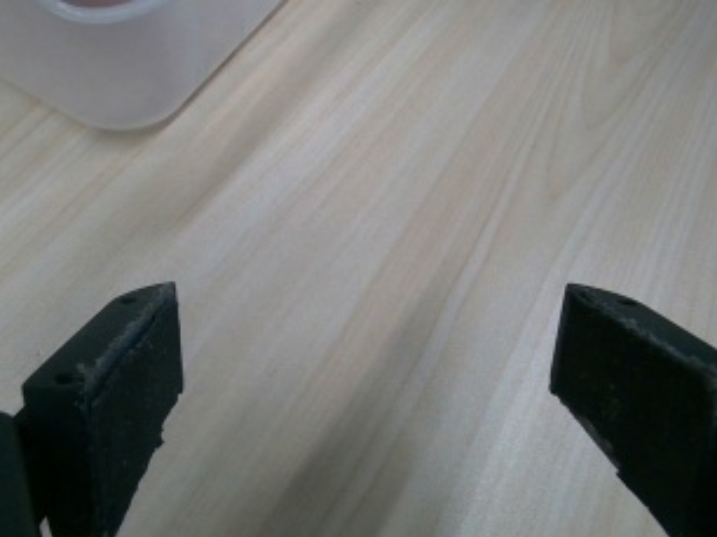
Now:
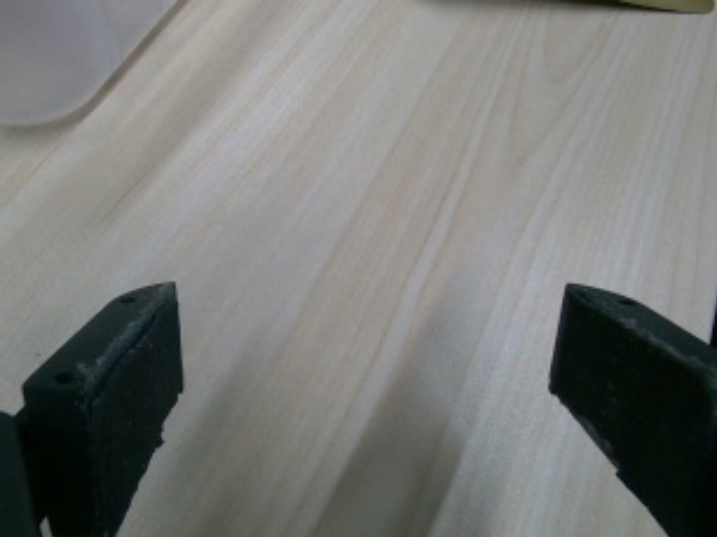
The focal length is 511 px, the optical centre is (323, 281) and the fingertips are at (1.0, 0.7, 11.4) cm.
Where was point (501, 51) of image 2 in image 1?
[541, 96]
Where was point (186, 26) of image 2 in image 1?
[260, 50]
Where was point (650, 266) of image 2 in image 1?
[669, 301]
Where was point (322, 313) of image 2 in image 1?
[369, 320]
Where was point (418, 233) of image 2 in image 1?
[459, 255]
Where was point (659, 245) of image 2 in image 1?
[678, 284]
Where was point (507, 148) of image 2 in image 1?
[543, 185]
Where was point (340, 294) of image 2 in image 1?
[387, 304]
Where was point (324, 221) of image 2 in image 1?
[375, 238]
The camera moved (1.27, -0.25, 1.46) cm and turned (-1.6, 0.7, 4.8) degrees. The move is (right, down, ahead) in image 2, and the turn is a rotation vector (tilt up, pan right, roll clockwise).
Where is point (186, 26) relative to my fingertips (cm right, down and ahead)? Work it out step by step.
Same point in image 1: (260, 50)
Lens distortion: small
Without the rotation = (260, 50) rotated by (1.6, -0.7, -4.8) degrees = (233, 39)
Shift in x = 233 − 186 = 47 px
Pixels from centre = 233 − 323 = -90 px
Depth = (focal length × move right − pixels from centre × move ahead) ÷ shift = (511 × 1.27 − (-90) × 1.46) ÷ 47 = (648.97 − (-131.4)) ÷ 47 = 780.37 ÷ 47 = 16.6 cm
Right of the camera = (x − centre x) × depth ÷ focal length = (186 − 323) × 16.6 ÷ 511 = -4.5 cm
Down from the camera = (y − centre y) × depth ÷ focal length = (26 − 281) × 16.6 ÷ 511 = -8.3 cm
From the fingertips = (right, down, depth) − fingertips = (-4.5, -8.3, 16.6) − (1.0, 0.7, 11.4) = (-5.5, -9.0, 5.2) cm
Would closing now pinch that exact spot? no
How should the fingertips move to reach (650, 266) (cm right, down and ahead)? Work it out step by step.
Same point in image 1: (669, 301)
Lens distortion: small
Without the rotation = (669, 301) rotated by (1.6, -0.7, -4.8) degrees = (660, 258)
Shift in x = 660 − 650 = 10 px
Pixels from centre = 660 − 323 = 337 px
Depth = (focal length × move right − pixels from centre × move ahead) ÷ shift = (511 × 1.27 − 337 × 1.46) ÷ 10 = (648.97 − 492.02) ÷ 10 = 156.95 ÷ 10 = 15.7 cm
Right of the camera = (x − centre x) × depth ÷ focal length = (650 − 323) × 15.7 ÷ 511 = 10.0 cm
Down from the camera = (y − centre y) × depth ÷ focal length = (266 − 281) × 15.7 ÷ 511 = -0.5 cm
From the fingertips = (right, down, depth) − fingertips = (10.0, -0.5, 15.7) − (1.0, 0.7, 11.4) = (9.0, -1.2, 4.3) cm
Would closing now pinch that exact spot? no
